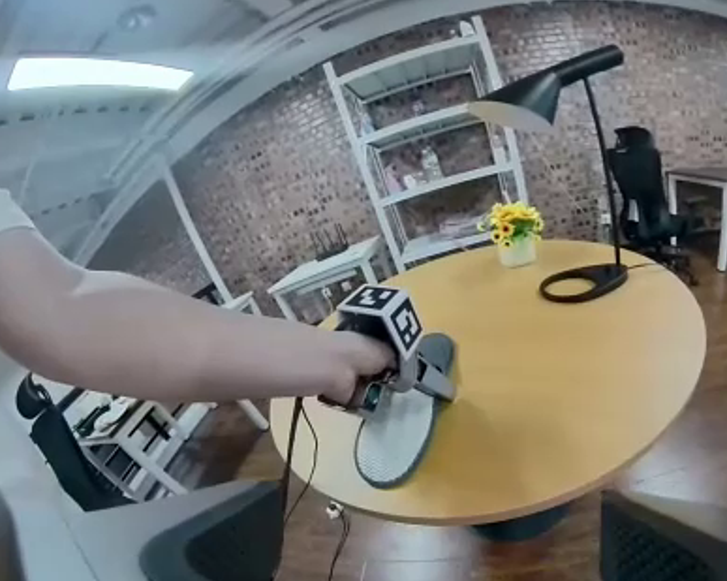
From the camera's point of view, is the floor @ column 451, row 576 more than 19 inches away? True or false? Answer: true
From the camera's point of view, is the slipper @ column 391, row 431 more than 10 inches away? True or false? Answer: true
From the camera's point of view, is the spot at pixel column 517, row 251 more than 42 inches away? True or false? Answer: false
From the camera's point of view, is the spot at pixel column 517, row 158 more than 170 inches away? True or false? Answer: false
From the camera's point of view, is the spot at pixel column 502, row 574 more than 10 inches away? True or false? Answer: true
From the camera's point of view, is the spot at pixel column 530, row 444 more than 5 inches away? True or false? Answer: true
